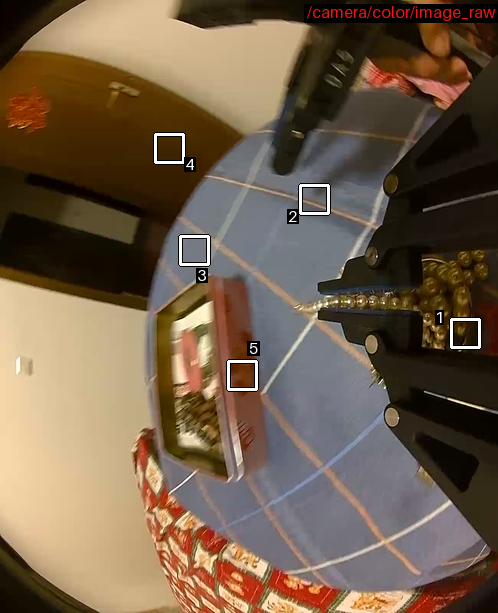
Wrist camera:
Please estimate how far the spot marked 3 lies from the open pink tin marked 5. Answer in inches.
8.6 in
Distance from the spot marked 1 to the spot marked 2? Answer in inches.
6.8 in
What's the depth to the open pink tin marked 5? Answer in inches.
8.1 in
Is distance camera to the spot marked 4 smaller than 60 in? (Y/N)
Y
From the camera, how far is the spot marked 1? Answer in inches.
3.8 in
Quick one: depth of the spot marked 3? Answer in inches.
13.6 in
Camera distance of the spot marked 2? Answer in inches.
8.1 in
